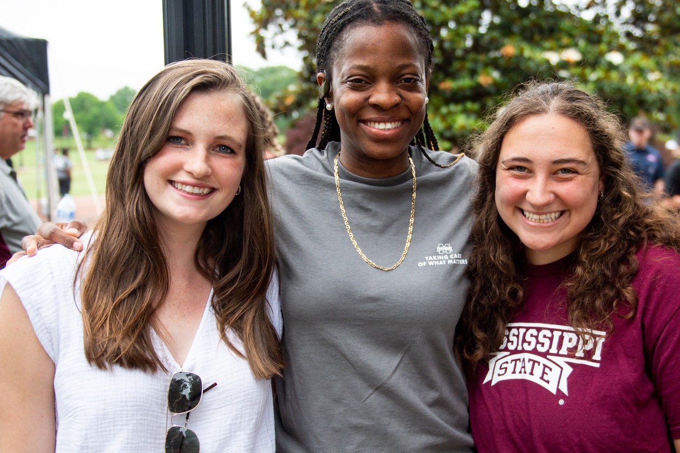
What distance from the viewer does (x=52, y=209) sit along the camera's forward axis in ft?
38.3

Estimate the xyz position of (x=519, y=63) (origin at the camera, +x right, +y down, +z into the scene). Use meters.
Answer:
(1.76, -1.60, 6.71)

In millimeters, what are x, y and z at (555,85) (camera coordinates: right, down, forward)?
(568, -371, 1792)

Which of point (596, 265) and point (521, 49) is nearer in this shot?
point (596, 265)

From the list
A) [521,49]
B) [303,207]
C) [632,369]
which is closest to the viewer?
[632,369]

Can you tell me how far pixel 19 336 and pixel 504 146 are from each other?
4.00ft

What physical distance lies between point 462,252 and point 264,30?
6765mm

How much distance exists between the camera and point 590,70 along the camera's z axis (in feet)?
23.0

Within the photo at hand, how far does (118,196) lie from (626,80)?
6364 millimetres

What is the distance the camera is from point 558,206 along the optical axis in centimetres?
167

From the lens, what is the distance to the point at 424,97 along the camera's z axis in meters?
1.97

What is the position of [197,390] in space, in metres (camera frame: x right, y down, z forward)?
(-0.31, 0.36, 1.53)

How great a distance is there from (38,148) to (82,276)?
11730 mm

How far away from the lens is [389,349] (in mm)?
1705

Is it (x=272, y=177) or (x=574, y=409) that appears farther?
(x=272, y=177)

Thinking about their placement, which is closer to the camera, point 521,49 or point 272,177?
point 272,177

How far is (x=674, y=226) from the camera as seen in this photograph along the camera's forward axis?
5.45ft

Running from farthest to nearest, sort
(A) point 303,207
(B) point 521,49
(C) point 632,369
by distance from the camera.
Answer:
(B) point 521,49
(A) point 303,207
(C) point 632,369

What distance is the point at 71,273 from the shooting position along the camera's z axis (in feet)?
5.11

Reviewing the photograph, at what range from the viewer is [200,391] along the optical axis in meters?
1.53

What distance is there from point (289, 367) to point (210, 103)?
2.21ft

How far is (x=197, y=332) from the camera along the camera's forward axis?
162 centimetres

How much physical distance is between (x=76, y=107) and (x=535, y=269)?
22879 millimetres
